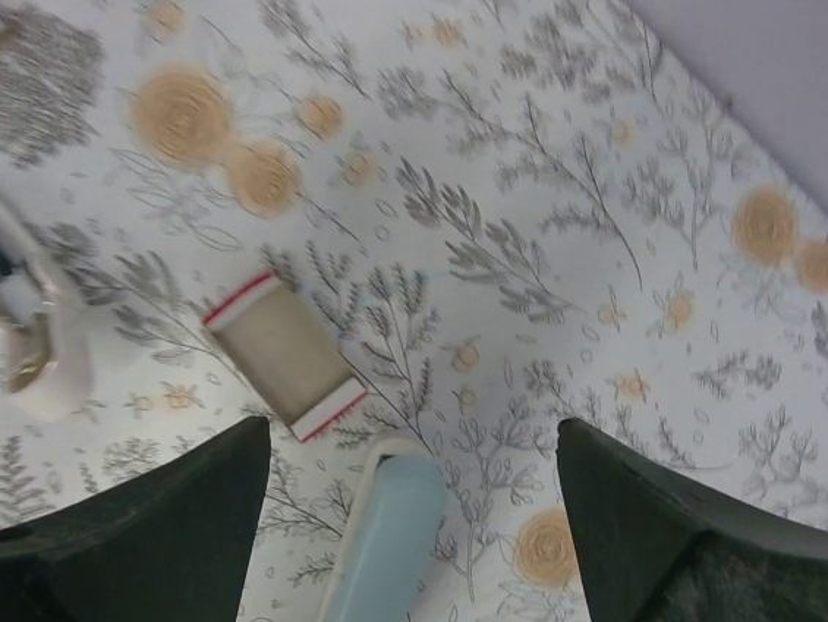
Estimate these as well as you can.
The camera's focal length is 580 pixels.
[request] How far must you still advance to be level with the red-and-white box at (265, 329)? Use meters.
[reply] around 0.089 m
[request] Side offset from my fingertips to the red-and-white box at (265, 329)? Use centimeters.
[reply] left 6.5 cm
